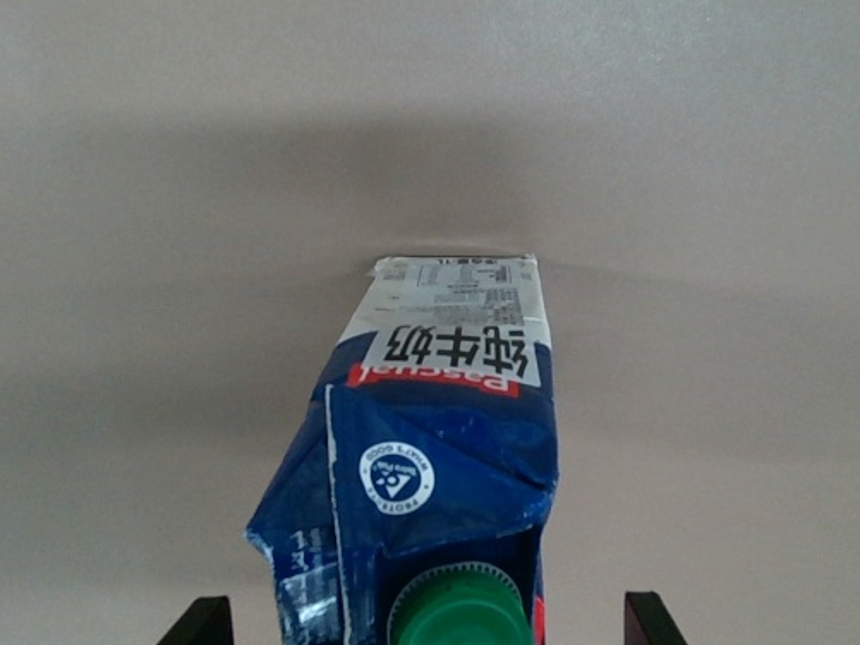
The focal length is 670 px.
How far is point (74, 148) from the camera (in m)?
0.30
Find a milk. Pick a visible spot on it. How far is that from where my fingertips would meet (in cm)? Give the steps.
Where the fingertips would meet: at (428, 604), depth ~ 16.4 cm
Milk: at (426, 532), depth ~ 14.1 cm
Forward = object depth - fingertip depth = 14.1 - 16.4 = -2.3 cm
Right of the fingertips ~ 0.1 cm
Down from the fingertips ~ -2.4 cm
Total distance = sqrt(forward**2 + right**2 + down**2) = sqrt((-2.3)**2 + 0.1**2 + (-2.4)**2) = 3.3 cm
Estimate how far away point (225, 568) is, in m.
0.39
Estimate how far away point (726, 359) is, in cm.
32.7
